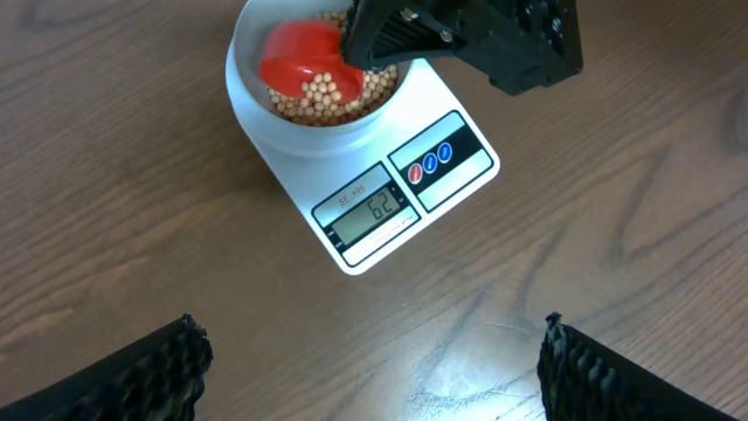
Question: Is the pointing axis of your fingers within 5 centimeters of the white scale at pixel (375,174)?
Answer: yep

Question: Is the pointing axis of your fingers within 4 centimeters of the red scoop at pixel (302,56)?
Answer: nope

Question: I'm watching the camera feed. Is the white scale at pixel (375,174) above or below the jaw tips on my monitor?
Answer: above

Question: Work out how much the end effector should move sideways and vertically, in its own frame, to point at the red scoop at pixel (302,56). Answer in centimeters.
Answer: left by 4.2 centimeters, then up by 5.6 centimeters

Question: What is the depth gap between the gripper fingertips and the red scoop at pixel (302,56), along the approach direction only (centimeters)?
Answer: 16.0 centimeters

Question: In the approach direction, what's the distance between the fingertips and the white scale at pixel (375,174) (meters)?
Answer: 0.207 meters

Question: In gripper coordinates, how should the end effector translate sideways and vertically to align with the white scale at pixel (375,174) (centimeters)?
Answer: left by 0.1 centimeters, then down by 3.3 centimeters

